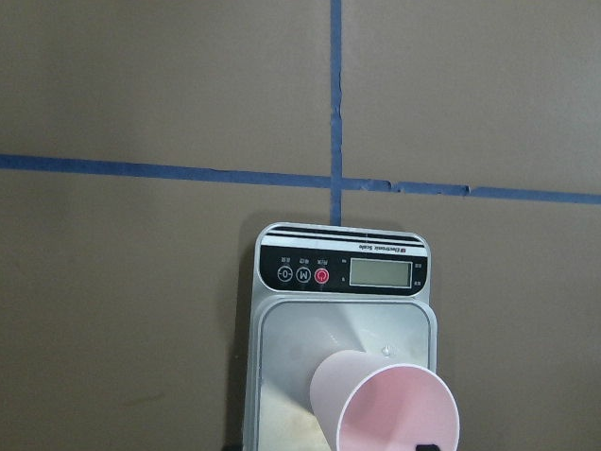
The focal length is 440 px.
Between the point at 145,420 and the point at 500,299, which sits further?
the point at 500,299

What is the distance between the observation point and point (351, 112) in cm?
37.6

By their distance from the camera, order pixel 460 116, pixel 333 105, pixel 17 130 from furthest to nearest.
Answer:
pixel 460 116, pixel 333 105, pixel 17 130

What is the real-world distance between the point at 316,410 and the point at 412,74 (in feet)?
0.954

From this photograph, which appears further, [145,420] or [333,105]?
[333,105]

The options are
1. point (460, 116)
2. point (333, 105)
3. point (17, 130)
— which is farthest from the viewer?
point (460, 116)

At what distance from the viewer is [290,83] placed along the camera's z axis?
36.2 centimetres

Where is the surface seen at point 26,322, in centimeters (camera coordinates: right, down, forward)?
(-19.1, 6.8, 30.5)

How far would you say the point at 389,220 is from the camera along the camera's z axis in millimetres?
382

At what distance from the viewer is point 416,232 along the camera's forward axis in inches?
15.27

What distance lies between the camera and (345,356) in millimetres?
304

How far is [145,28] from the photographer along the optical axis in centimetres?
33.3

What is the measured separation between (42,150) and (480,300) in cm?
37.9

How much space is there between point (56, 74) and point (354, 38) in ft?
0.776

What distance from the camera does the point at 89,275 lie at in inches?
12.46

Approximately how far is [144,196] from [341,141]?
165 millimetres

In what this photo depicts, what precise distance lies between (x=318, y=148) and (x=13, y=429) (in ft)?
0.993

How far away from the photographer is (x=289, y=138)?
360 millimetres

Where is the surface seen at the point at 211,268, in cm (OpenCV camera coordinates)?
(-6.9, 3.3, 34.0)

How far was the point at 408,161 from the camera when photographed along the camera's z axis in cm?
38.9

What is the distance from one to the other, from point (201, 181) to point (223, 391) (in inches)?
6.44

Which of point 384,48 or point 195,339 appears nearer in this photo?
point 195,339

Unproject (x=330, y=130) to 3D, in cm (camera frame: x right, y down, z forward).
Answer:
(2.5, -8.0, 37.0)
